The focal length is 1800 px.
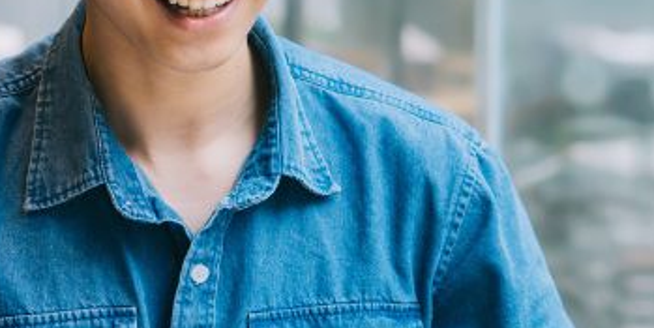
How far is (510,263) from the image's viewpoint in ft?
4.39

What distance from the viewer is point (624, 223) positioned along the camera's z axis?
2014 mm

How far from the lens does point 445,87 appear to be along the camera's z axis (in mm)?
2247

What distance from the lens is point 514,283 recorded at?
4.39ft

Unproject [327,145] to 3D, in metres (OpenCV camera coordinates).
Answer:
(0.00, -0.01, 1.33)

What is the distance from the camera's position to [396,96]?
137 centimetres

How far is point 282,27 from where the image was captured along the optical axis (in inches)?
114

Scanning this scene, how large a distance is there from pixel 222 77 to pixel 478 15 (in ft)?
2.77

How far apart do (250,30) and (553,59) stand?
2.56 feet

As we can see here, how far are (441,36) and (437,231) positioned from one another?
3.12 feet

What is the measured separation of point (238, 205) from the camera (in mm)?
1284

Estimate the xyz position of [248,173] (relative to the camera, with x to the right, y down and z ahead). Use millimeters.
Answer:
(-57, 7, 1295)

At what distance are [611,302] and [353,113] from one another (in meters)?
0.76

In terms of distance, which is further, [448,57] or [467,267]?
[448,57]

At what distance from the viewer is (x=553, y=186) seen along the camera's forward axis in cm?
209

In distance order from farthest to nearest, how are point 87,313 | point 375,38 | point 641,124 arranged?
point 375,38 > point 641,124 > point 87,313

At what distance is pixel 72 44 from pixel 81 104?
0.05 m

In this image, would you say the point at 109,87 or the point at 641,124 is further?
the point at 641,124

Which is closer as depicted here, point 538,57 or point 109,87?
point 109,87

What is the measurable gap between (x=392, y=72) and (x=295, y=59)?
1098mm

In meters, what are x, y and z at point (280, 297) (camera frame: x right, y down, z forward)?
(-0.03, 0.10, 1.30)

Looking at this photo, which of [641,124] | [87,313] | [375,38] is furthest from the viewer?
[375,38]

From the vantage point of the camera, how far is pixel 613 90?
1980 millimetres
